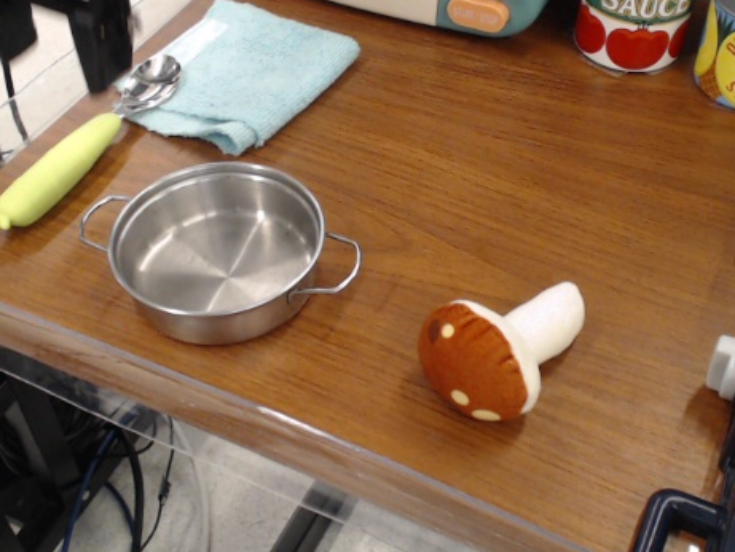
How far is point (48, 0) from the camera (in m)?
0.45
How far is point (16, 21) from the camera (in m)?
0.49
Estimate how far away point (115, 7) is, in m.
0.44
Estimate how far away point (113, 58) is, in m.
0.48
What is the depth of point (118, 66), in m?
0.48
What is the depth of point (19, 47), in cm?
49.7
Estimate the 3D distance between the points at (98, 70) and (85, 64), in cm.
0.7
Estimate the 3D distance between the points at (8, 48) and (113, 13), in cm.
7.9
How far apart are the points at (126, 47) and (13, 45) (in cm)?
6.5
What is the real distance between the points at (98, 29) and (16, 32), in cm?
7.6
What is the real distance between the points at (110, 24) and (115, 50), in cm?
3.0
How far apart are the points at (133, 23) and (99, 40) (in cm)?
1.7
